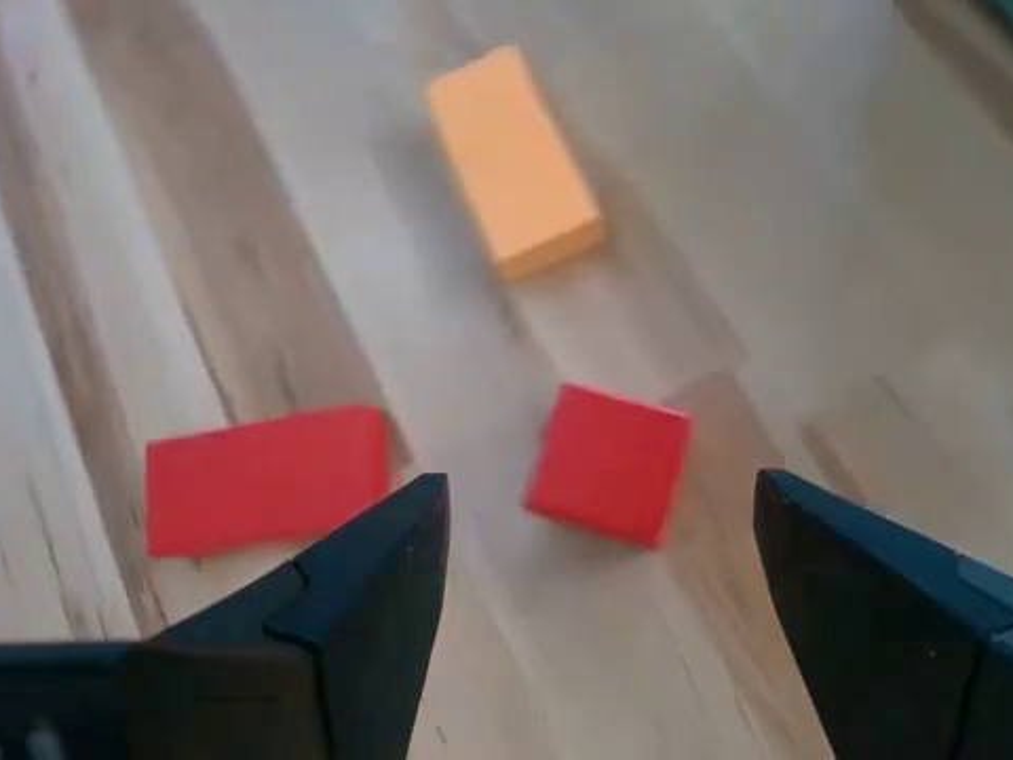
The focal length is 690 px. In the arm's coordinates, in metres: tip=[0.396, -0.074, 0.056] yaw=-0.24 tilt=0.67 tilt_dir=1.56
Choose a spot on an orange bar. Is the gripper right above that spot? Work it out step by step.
Orange bar: pixel (513, 159)
Where the gripper would land: (627, 520)
Error right in the picture ≈ -0.028 m
Error up in the picture ≈ 0.097 m
Picture right, in the arm's axes = (cos(yaw), sin(yaw)) = (cos(-0.24), sin(-0.24)) = (0.971, -0.238)
Picture up, in the arm's axes = (-sin(yaw), cos(yaw)) = (0.238, 0.971)
Move = error right × picture right + error up × picture up = -0.028 × (0.971, -0.238) + 0.097 × (0.238, 0.971) = (-0.004, 0.101) m
Goal = tip + move = (0.396, -0.074) + (-0.004, 0.101) = (0.392, 0.027) m
Length of the move = √((-0.004)² + 0.101²) = 0.101 m
Lined up (within 0.02 m)? 0.101 ≥ 0.02, so no
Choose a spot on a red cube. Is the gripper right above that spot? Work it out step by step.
Red cube: pixel (610, 463)
Where the gripper would land: (627, 520)
Error right in the picture ≈ -0.003 m
Error up in the picture ≈ 0.013 m
Picture right, in the arm's axes = (cos(yaw), sin(yaw)) = (cos(-0.24), sin(-0.24)) = (0.971, -0.238)
Picture up, in the arm's axes = (-sin(yaw), cos(yaw)) = (0.238, 0.971)
Move = error right × picture right + error up × picture up = -0.003 × (0.971, -0.238) + 0.013 × (0.238, 0.971) = (0.000, 0.013) m
Goal = tip + move = (0.396, -0.074) + (0.000, 0.013) = (0.396, -0.061) m
Length of the move = √(0.000² + 0.013²) = 0.013 m
Lined up (within 0.02 m)? 0.013 < 0.02, so yes
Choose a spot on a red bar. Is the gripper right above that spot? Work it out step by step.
Red bar: pixel (266, 480)
Where the gripper would land: (627, 520)
Error right in the picture ≈ -0.090 m
Error up in the picture ≈ 0.012 m
Picture right, in the arm's axes = (cos(yaw), sin(yaw)) = (cos(-0.24), sin(-0.24)) = (0.971, -0.238)
Picture up, in the arm's axes = (-sin(yaw), cos(yaw)) = (0.238, 0.971)
Move = error right × picture right + error up × picture up = -0.090 × (0.971, -0.238) + 0.012 × (0.238, 0.971) = (-0.085, 0.033) m
Goal = tip + move = (0.396, -0.074) + (-0.085, 0.033) = (0.311, -0.041) m
Length of the move = √((-0.085)² + 0.033²) = 0.091 m
Lined up (within 0.02 m)? 0.091 ≥ 0.02, so no
